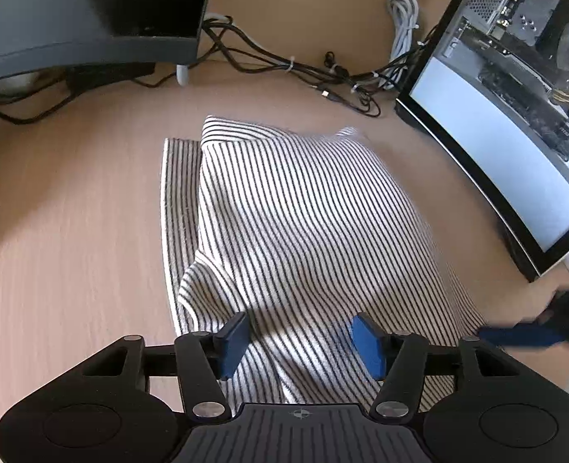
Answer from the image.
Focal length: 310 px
Depth check: is the spot at <471, 185> in front of the spot at <44, 137> from the camera's point of view? Write 1 for yes and 0 for no.
=> 0
depth of the spot at <131, 345>
Give it in cm. Just the number.
=> 8.3
I'm checking: the spot at <86, 112> further than 58 cm from the camera? Write 1 for yes and 0 for no.
=> 0
From this vantage point, how far off is the spot at <400, 0>? Give it in cm. Just the number.
=> 34.2
Please tell me the depth of the spot at <350, 314> as seen from the camera. Give it in cm. Just the number.
=> 14.8
What's the depth of the spot at <258, 347> in this frame? Give it in cm. Just the number.
=> 13.3
If you stretched a string from the spot at <86, 112> straight to the spot at <131, 345>, how long would it be? Give it in cm. Just the number.
=> 27.5
